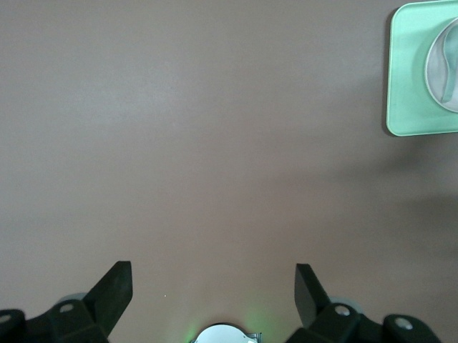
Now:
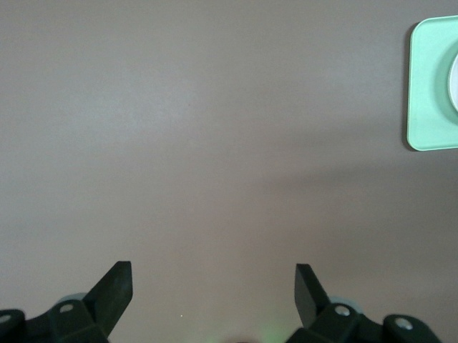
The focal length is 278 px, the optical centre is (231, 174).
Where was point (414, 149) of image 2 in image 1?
[393, 135]
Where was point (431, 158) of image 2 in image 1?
[410, 144]
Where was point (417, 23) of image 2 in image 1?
[397, 8]
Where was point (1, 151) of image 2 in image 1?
out of view
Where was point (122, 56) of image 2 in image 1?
[104, 38]
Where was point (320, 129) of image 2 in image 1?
[301, 113]
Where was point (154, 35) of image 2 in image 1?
[135, 16]
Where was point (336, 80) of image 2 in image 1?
[317, 64]
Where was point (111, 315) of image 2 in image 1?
on the gripper
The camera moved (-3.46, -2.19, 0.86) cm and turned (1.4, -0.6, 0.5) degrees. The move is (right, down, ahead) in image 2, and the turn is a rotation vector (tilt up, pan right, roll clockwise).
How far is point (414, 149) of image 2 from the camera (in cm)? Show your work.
In image 1: (393, 135)
Lens distortion: small
Without the rotation = (393, 135) rotated by (-1.4, 0.6, -0.5) degrees = (396, 140)
Disparity in x = 396 - 414 = -18 px
Pixels from centre = 396 - 231 = 165 px
Depth = (focal length × move right - pixels from centre × move ahead) / disparity = (278 × (-3.46) - 165 × 0.86) / (-18) = (-961.88 - 141.9) / (-18) = -1103.78 / (-18) = 61.3 cm
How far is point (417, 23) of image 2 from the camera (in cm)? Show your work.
In image 1: (397, 8)
Lens distortion: small
Without the rotation = (397, 8) rotated by (-1.4, 0.6, -0.5) degrees = (397, 15)
Disparity in x = 397 - 417 = -20 px
Pixels from centre = 397 - 231 = 166 px
Depth = (focal length × move right - pixels from centre × move ahead) / disparity = (278 × (-3.46) - 166 × 0.86) / (-20) = (-961.88 - 142.76) / (-20) = -1104.64 / (-20) = 55.2 cm
